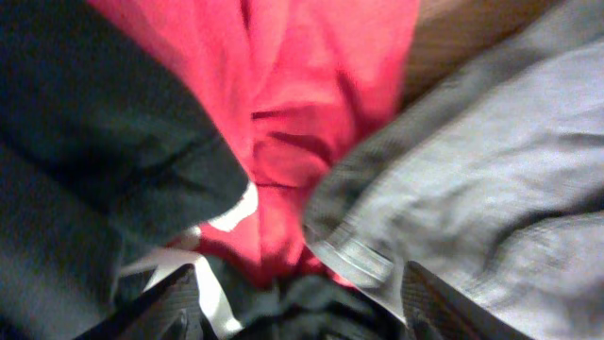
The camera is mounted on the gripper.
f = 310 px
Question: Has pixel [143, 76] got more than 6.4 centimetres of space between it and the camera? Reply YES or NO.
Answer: YES.

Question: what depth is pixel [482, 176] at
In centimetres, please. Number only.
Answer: 15.1

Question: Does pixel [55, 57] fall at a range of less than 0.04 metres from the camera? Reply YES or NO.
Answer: NO.

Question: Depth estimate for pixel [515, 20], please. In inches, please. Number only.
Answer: 5.4

